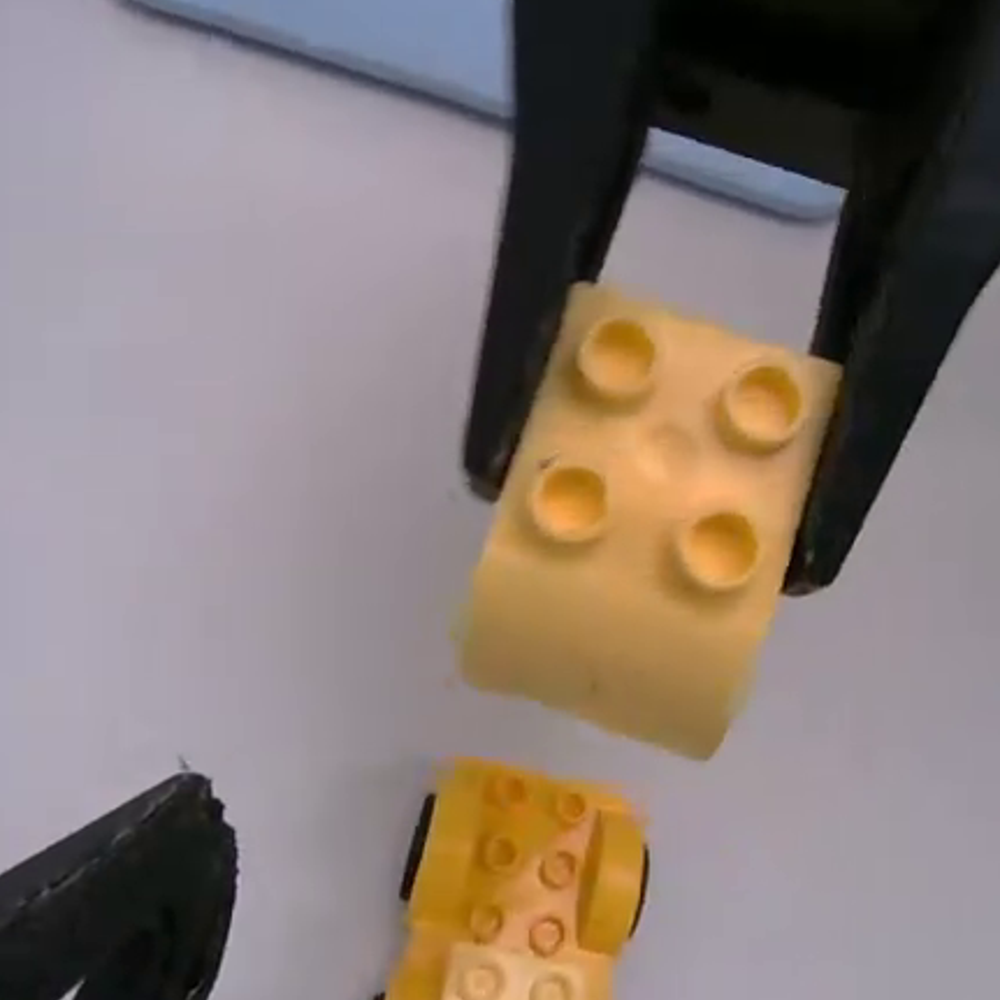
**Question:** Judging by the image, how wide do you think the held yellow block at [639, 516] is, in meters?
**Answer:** 0.030 meters.

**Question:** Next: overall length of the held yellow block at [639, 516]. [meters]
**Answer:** 0.046 meters.

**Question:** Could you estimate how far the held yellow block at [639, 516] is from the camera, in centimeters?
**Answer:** 9.4 centimeters.

